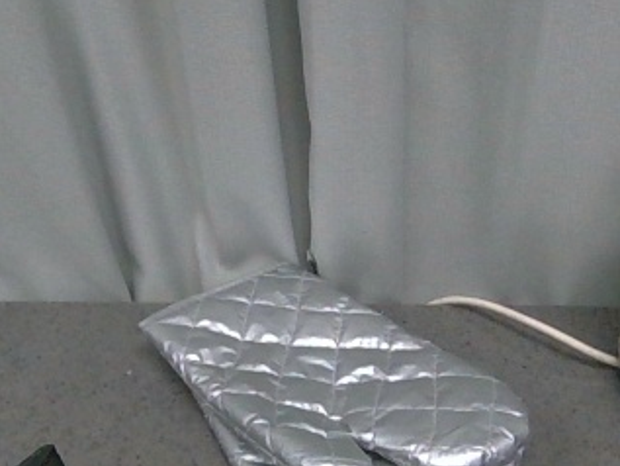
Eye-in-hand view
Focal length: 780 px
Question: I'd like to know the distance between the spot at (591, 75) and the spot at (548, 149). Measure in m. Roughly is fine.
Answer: 0.06

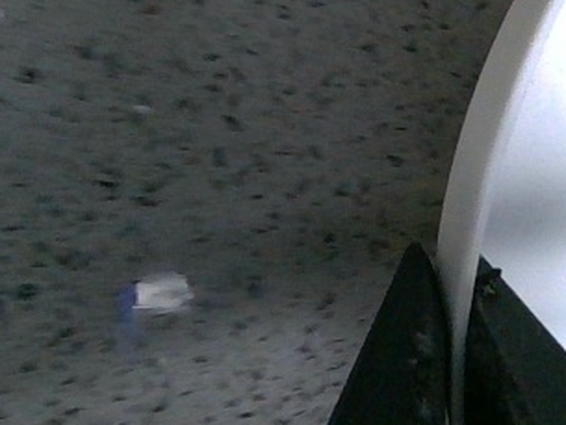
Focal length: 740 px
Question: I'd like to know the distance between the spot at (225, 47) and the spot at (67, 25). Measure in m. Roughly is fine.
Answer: 0.02

